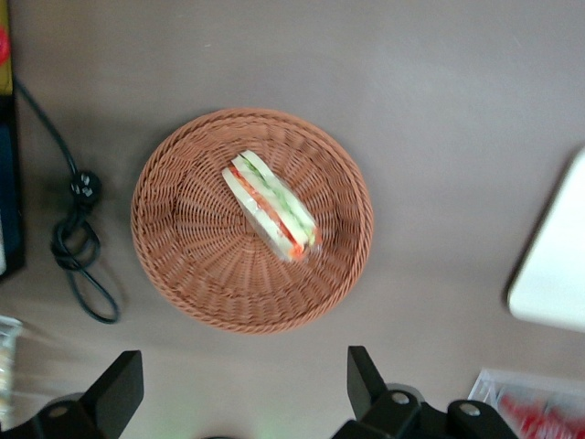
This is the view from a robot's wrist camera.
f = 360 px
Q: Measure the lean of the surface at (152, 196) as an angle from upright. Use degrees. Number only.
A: 31
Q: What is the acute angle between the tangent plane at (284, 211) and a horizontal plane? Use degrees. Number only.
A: 46
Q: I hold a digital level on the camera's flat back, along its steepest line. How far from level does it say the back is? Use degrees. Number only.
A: 18
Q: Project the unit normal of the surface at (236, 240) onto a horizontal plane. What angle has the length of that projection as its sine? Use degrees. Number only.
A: 3
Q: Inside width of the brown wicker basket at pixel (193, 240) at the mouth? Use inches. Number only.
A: 11
